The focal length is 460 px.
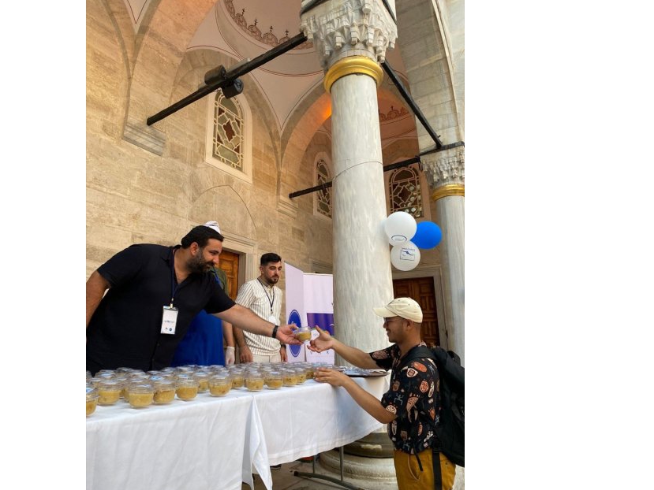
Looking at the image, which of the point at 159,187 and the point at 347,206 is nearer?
the point at 347,206

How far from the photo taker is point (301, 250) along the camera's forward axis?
1095 cm

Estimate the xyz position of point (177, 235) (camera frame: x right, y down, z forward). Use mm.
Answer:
(-2439, -149, 7292)

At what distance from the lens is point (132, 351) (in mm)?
2490

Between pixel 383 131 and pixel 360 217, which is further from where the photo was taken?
pixel 383 131

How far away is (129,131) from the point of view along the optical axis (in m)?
6.50

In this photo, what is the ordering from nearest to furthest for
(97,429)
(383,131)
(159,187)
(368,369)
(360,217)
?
(97,429), (368,369), (360,217), (159,187), (383,131)

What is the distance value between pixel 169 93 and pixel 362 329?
555 centimetres

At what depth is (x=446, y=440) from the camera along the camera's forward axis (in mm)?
2314

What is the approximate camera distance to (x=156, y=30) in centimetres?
698

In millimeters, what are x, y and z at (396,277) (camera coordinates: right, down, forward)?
(1927, 917, 13180)

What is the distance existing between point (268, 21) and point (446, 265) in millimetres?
6251

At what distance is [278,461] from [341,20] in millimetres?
3877

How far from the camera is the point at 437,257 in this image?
42.6 ft

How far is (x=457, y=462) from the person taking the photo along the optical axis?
2.33 m

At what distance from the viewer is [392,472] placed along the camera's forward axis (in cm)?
363

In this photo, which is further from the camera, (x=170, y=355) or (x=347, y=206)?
(x=347, y=206)

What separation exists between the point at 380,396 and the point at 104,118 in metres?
5.42

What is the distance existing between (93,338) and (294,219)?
8392 millimetres

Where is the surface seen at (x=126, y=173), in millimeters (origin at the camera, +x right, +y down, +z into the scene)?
(-2924, -1048, 6461)

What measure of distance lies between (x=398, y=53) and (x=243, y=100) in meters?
3.82

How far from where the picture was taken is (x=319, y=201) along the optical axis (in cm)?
1207

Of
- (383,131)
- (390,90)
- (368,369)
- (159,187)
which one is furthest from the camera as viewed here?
(383,131)
